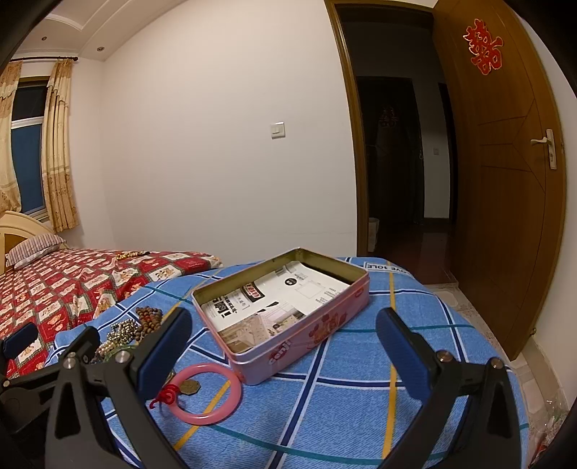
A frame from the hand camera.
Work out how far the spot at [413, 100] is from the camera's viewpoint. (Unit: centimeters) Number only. 199.0
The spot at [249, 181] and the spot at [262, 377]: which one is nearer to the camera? spot at [262, 377]
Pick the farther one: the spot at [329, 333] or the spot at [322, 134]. spot at [322, 134]
